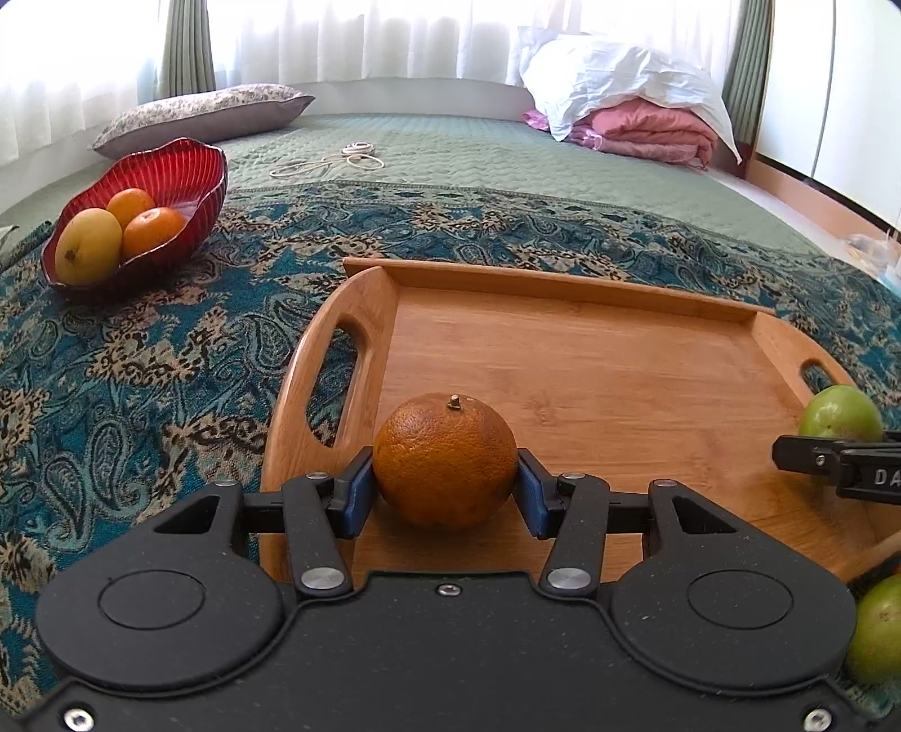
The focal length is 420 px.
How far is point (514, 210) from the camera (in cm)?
49.4
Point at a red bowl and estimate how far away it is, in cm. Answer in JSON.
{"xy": [186, 163], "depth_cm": 36.6}
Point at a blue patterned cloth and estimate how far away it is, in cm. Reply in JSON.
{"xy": [141, 366], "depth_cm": 21.8}
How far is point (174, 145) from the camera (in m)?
0.359
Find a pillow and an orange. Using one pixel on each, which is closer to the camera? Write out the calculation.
Pillow: at (209, 112), depth ~ 89.6 cm
Orange: at (444, 459), depth ~ 12.1 cm
Depths: 12.1 < 89.6
Closer: orange
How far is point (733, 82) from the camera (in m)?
1.157
